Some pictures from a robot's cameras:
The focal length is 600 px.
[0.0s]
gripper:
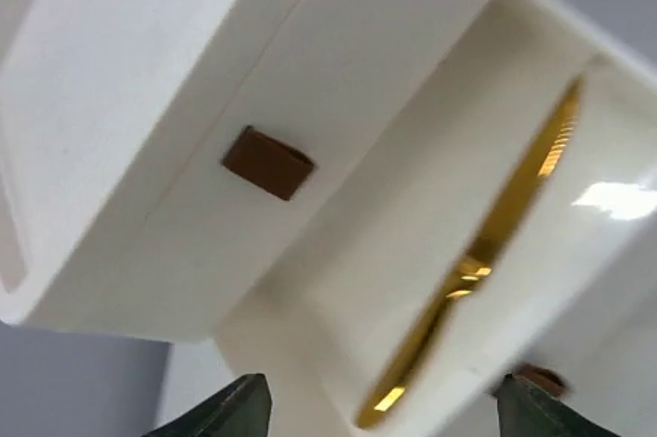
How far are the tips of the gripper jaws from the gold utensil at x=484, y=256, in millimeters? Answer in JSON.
{"answer_mm": 177}

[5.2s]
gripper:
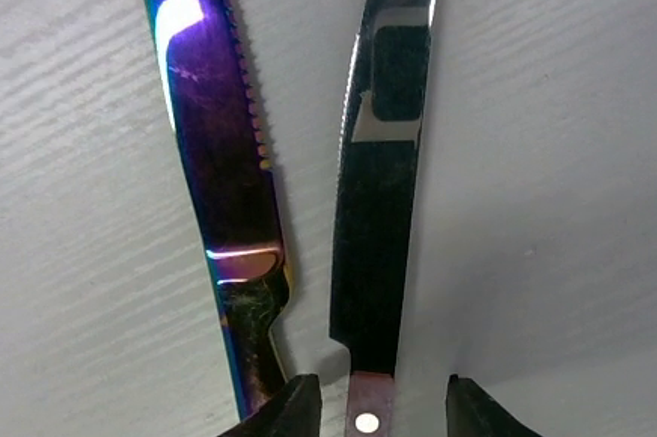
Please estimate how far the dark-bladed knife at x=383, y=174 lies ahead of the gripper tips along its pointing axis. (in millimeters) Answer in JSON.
{"answer_mm": 26}

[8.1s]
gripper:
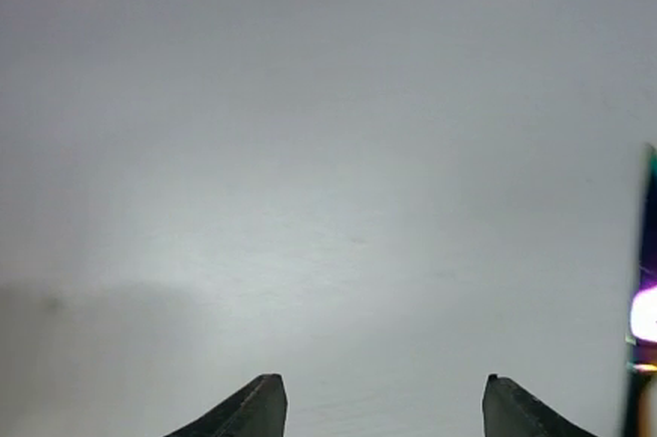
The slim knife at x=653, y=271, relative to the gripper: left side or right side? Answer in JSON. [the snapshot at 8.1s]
{"answer": "right"}

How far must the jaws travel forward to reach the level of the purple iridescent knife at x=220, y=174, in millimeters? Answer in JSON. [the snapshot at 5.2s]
{"answer_mm": 26}

